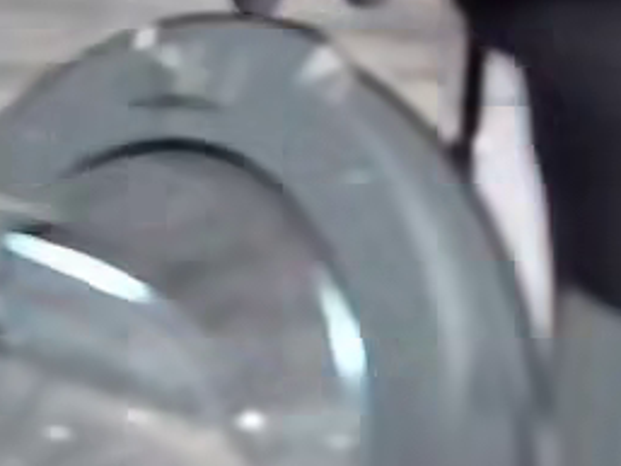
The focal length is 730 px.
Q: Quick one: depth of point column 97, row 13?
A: ~0.755 m
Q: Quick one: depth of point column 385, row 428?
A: ~0.228 m
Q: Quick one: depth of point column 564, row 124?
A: ~0.068 m
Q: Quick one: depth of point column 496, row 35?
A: ~0.069 m
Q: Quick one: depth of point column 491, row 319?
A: ~0.223 m
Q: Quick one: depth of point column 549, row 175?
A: ~0.075 m
